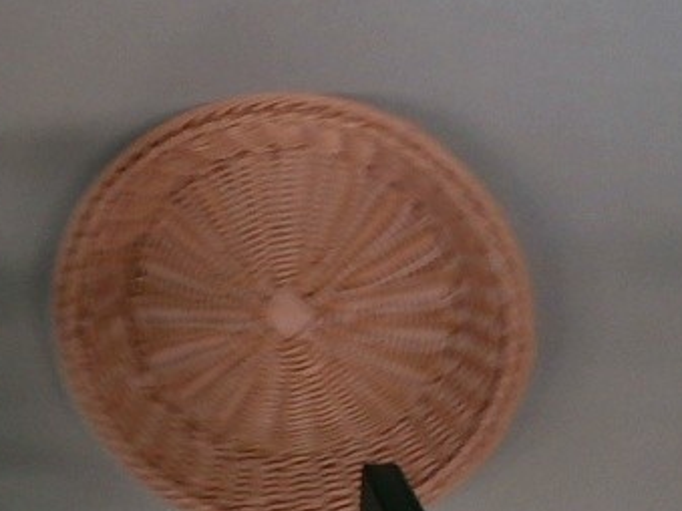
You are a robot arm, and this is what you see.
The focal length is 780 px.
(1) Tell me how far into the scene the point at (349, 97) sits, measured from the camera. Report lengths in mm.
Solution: 489
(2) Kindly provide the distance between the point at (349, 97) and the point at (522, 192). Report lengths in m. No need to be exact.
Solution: 0.12
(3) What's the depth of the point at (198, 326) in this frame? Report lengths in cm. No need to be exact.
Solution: 53
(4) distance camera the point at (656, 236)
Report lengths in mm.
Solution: 518
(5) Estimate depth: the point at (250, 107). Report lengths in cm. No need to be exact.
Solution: 44
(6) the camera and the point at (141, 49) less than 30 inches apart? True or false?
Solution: true
